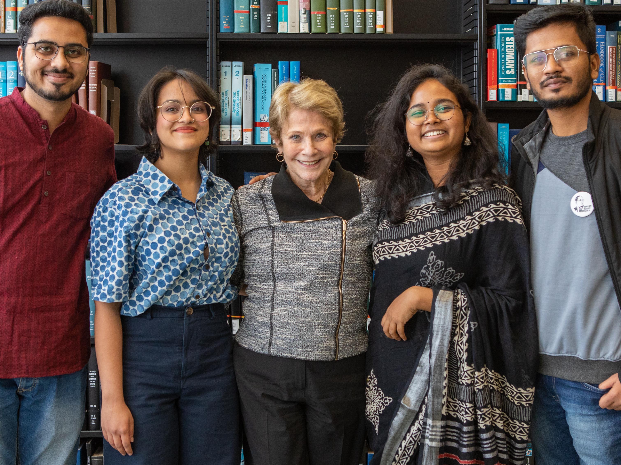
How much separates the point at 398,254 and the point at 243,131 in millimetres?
1144

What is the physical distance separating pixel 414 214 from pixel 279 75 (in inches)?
46.2

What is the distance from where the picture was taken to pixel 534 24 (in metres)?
1.67

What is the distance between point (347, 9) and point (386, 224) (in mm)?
1216

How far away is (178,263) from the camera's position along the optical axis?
1.60 m

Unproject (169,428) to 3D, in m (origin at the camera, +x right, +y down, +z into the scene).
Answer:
(-0.37, 0.51, 1.66)

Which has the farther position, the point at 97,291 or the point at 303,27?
the point at 303,27

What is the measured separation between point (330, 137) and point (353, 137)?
1.19 metres

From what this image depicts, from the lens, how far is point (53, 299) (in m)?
1.70

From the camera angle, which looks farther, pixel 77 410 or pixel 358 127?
pixel 358 127

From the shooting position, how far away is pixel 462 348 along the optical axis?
5.28 ft

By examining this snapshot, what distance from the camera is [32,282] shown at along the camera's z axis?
5.54 feet

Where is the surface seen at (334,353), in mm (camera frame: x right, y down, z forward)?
(63, 317, 1658)

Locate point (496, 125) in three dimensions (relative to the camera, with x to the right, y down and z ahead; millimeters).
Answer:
(773, -445, 2601)

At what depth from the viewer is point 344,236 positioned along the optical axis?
66.4 inches

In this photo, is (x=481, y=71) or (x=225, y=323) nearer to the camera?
(x=225, y=323)

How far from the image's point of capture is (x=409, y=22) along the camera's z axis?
9.42 feet

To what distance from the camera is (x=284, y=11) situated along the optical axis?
2555 millimetres

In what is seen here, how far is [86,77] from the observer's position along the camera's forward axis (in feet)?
7.55

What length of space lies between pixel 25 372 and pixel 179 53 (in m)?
1.65

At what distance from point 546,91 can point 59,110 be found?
4.40 ft
